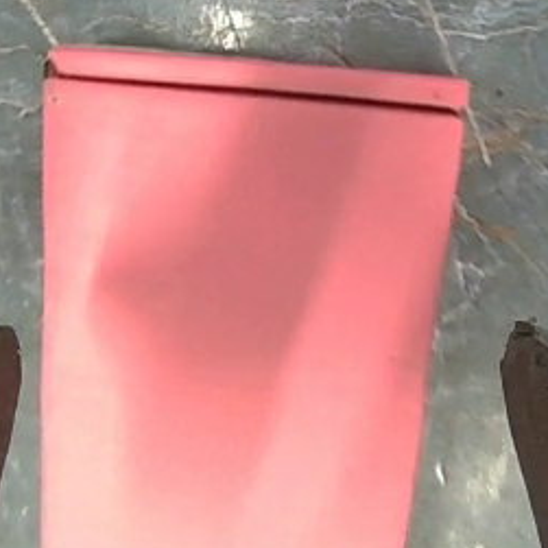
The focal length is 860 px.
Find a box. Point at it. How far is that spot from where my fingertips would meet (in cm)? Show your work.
Where the fingertips would meet: at (258, 350), depth ≈ 14.9 cm
Box: at (243, 354), depth ≈ 17.2 cm
Ahead = object depth - fingertip depth = 17.2 - 14.9 = 2.3 cm
Right of the fingertips ≈ -0.3 cm
Down from the fingertips ≈ 0.4 cm
Straight-line distance = sqrt(ahead^2 + right^2 + down^2) = sqrt(2.3^2 + (-0.3)^2 + 0.4^2) = 2.4 cm
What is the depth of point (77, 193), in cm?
17.1
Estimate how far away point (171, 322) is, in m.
0.173
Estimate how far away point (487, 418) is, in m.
0.193
